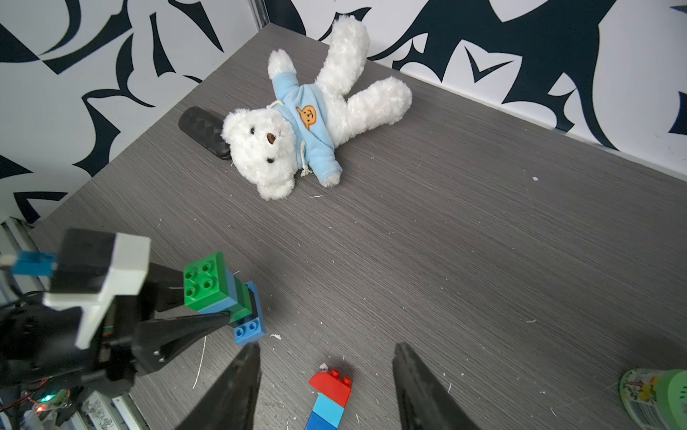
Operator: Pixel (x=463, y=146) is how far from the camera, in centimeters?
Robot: 42.9 cm.
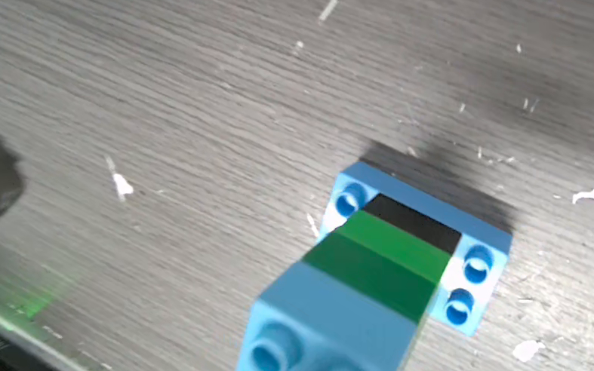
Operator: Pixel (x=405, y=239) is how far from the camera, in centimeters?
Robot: 14.3 cm.
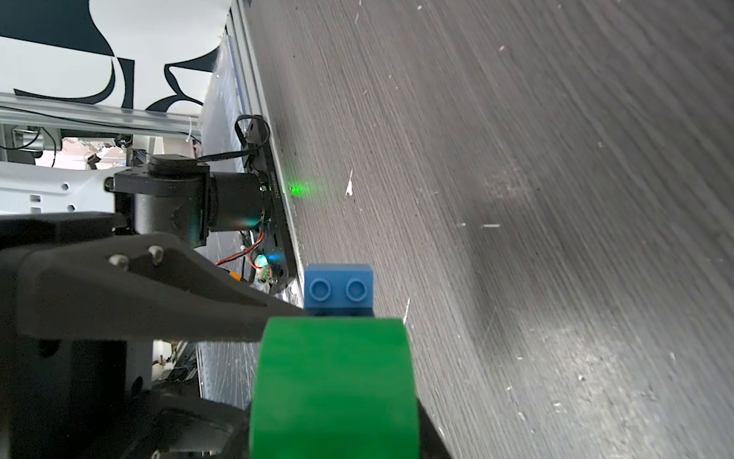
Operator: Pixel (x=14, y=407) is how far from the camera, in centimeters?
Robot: 9.8 cm.
